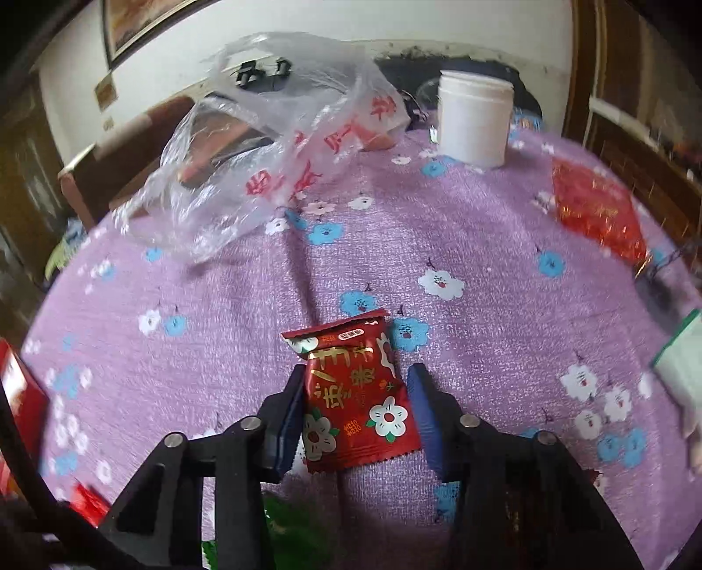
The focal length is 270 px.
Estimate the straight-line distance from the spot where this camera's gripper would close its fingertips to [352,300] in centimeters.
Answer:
4.5

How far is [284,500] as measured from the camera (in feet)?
0.299

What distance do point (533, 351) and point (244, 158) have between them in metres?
0.262

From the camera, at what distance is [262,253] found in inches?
7.08

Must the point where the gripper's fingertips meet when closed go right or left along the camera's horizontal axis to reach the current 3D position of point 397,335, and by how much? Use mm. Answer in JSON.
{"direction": "right", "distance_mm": 19}

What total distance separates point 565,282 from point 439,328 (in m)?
0.103

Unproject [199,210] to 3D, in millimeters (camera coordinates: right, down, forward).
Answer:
(-118, -69, 169)

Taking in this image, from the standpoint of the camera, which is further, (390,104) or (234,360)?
(390,104)

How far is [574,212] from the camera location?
17.5 cm

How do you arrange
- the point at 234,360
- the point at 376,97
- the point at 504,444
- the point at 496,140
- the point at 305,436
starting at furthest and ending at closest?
the point at 496,140, the point at 376,97, the point at 234,360, the point at 305,436, the point at 504,444

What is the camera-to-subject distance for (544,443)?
0.061m

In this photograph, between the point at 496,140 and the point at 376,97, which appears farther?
the point at 496,140

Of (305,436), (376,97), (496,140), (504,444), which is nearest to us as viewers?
(504,444)

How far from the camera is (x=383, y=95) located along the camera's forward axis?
18.0cm

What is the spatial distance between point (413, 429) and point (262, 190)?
184 mm

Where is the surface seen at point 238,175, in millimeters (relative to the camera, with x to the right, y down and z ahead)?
(-95, -102, 184)

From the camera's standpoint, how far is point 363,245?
0.180m

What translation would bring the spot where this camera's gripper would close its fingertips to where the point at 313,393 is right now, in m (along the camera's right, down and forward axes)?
(-0.019, 0.001, -0.023)

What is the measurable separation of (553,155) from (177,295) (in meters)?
0.482

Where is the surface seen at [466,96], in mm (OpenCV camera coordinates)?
(107, -203, 192)

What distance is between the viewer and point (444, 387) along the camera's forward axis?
4.68 inches

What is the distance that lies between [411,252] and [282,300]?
8.7 cm

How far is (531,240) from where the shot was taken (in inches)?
6.62

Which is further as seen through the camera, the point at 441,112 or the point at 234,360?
the point at 441,112

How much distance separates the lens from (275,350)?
0.136m

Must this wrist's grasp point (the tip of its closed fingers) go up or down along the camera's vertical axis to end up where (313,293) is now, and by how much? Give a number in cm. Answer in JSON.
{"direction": "up", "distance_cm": 4.2}

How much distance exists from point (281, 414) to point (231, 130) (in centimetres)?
25.0
